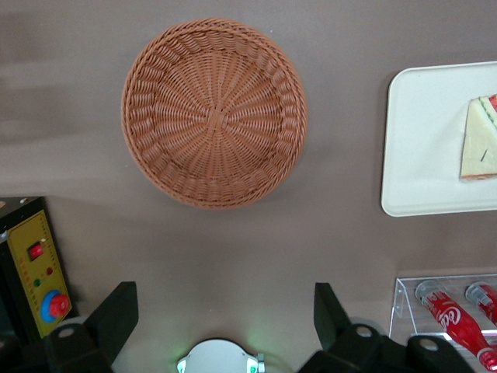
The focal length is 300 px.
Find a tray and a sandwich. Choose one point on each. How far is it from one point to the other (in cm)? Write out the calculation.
Tray: at (424, 140), depth ≈ 53.4 cm
Sandwich: at (480, 140), depth ≈ 49.7 cm
Gap across the image ≈ 7.2 cm
Depth gap = 53.4 - 49.7 = 3.7 cm
Straight-line distance = √(gap across the image² + depth gap²) = √(7.2² + 3.7²) = 8.1 cm
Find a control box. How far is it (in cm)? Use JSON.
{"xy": [35, 268], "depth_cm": 54.3}
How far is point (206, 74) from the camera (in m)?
0.488
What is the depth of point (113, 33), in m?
0.481
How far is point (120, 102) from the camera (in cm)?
51.6
